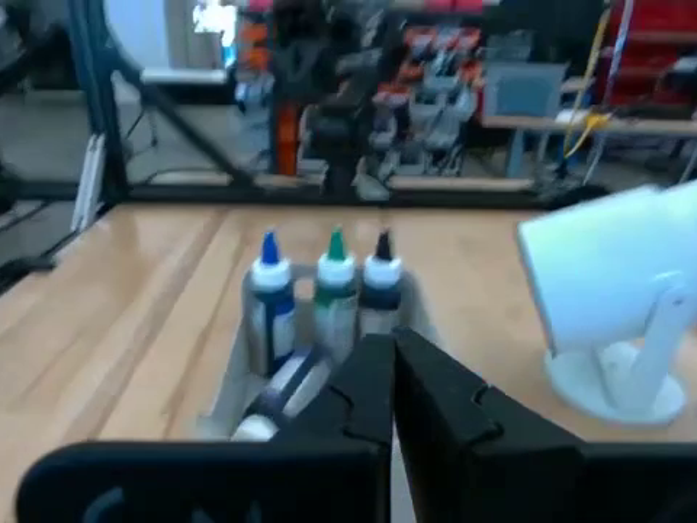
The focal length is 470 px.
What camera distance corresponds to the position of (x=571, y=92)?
2.47 meters

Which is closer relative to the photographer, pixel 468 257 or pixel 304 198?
pixel 468 257

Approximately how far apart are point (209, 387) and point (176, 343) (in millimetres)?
72

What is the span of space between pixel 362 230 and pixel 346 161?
13.4cm

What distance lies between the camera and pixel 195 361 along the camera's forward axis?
39.8 cm

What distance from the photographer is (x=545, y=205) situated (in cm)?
77.4

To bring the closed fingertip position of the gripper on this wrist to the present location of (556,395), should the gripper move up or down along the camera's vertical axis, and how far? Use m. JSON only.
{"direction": "down", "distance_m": 0.087}

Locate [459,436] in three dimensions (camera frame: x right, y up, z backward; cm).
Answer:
(1.4, -2.3, -6.2)

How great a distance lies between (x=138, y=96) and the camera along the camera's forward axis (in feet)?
2.26

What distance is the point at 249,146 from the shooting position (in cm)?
279.8

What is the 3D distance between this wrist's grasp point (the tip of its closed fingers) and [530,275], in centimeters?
25.9

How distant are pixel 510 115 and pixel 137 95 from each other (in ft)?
6.29

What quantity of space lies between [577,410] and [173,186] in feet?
2.20

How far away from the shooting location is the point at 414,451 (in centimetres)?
8.4

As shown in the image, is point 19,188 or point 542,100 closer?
point 19,188

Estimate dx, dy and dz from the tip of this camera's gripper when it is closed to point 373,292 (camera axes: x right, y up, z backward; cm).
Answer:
(0.9, -0.4, -23.7)

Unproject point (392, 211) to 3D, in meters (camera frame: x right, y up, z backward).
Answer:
(0.071, 0.080, -0.758)

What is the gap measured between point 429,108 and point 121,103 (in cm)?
170.0

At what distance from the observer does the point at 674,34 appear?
366.7 centimetres

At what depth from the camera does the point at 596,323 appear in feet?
1.04

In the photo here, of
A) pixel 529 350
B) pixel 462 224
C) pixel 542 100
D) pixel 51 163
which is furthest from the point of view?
pixel 51 163

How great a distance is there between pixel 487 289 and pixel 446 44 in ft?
6.27

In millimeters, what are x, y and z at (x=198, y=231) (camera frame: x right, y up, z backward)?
(-209, 41, -653)

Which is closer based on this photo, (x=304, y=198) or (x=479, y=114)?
(x=304, y=198)

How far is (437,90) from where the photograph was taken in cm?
218.1

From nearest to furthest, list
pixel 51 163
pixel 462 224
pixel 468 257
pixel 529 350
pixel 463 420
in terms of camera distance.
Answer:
pixel 463 420 < pixel 529 350 < pixel 468 257 < pixel 462 224 < pixel 51 163

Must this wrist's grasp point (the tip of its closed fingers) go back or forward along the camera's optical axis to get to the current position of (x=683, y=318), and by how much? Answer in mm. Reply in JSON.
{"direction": "forward", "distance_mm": 188}
